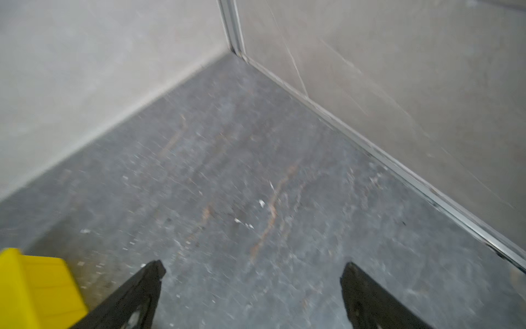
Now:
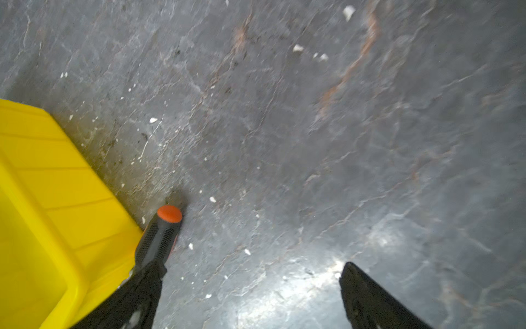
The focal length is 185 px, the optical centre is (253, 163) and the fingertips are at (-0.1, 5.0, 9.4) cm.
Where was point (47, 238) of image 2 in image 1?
out of view
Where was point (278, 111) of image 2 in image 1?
[227, 259]
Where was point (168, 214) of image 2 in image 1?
out of view
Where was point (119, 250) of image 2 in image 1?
out of view
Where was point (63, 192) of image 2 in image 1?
out of view
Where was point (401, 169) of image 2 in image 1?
[297, 298]
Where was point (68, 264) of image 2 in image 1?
out of view
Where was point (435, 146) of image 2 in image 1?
[312, 281]
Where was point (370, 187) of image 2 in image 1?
[282, 312]
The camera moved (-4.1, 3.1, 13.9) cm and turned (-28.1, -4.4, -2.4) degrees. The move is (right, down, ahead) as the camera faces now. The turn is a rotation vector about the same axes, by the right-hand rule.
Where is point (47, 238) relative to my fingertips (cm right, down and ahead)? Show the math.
In image 1: out of view, so can't triangulate
Depth ~ 12.8 cm
Right of the camera ~ -14.3 cm
Down from the camera ~ 4.9 cm
From the fingertips = (right, down, depth) - fingertips = (-14.3, 4.9, 12.8) - (-0.1, 5.0, 9.4) = (-14.2, -0.1, 3.4) cm
Between the fingers? no
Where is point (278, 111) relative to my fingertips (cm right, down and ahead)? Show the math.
In image 1: (227, 259)
Lens distortion: small, but non-square pixels can throw off triangulation
Depth ~ 16.5 cm
Right of the camera ~ 2.3 cm
Down from the camera ~ -4.4 cm
From the fingertips = (right, down, depth) - fingertips = (2.3, -4.4, 16.5) - (-0.1, 5.0, 9.4) = (2.4, -9.4, 7.1) cm
Between the fingers? no
